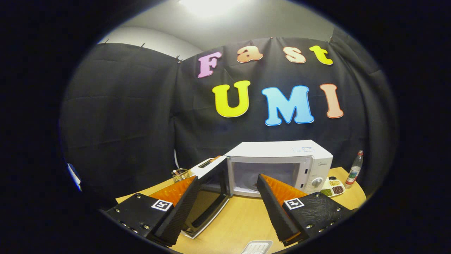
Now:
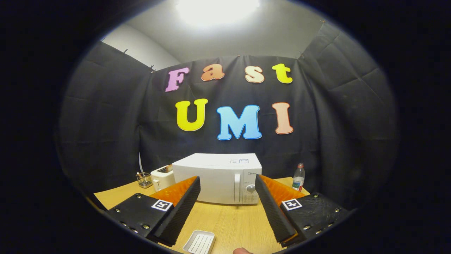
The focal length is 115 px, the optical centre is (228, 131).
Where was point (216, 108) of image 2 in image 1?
[261, 89]
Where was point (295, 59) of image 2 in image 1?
[327, 42]
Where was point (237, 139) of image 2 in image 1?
[288, 124]
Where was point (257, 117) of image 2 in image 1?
[307, 99]
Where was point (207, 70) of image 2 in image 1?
[241, 52]
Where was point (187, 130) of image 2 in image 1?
[229, 117]
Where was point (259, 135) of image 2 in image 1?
[311, 119]
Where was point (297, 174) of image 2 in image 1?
[355, 162]
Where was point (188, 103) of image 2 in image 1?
[227, 86]
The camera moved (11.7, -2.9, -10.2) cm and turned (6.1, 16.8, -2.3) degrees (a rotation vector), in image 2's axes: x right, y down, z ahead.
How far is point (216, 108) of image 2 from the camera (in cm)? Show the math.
Match in image 1: (261, 89)
Lens distortion: too large to triangulate
Estimated depth ≈ 94.8 cm
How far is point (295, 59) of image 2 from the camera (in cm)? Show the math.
Match in image 1: (327, 42)
Lens distortion: too large to triangulate
Estimated depth ≈ 86.0 cm
